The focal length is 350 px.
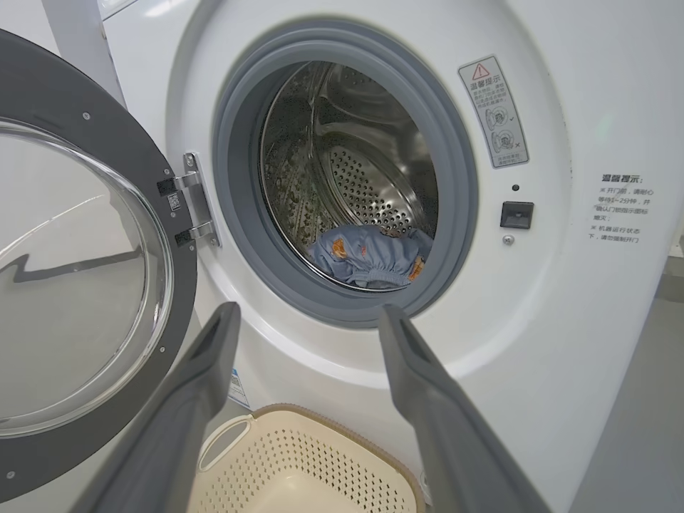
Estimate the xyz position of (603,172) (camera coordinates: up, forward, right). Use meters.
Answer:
(0.053, 0.237, 0.166)

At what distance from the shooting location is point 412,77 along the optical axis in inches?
10.90

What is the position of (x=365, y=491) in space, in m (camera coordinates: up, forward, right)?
(-0.321, 0.477, 0.032)

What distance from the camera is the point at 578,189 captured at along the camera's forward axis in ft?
0.81

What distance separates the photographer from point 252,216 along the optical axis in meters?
0.47

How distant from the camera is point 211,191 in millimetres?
451

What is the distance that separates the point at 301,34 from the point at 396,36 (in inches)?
3.42

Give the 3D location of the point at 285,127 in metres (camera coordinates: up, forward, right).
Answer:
(0.222, 0.594, -0.096)

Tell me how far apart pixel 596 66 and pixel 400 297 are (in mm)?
242

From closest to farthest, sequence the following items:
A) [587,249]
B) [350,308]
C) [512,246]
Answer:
[587,249] → [512,246] → [350,308]

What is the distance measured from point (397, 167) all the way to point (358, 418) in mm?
428

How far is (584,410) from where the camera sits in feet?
1.02

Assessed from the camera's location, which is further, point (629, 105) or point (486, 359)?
point (486, 359)

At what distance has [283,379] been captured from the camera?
0.53m

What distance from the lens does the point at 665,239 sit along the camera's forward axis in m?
0.24

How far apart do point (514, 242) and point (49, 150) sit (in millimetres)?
468

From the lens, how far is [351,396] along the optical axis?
461 mm

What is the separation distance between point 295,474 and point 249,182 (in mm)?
457

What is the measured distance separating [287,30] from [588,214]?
0.928ft

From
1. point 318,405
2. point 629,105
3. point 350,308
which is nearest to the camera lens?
point 629,105

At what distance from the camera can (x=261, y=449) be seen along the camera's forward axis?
51.9 centimetres

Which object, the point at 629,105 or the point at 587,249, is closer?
the point at 629,105

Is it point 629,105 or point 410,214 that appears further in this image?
point 410,214
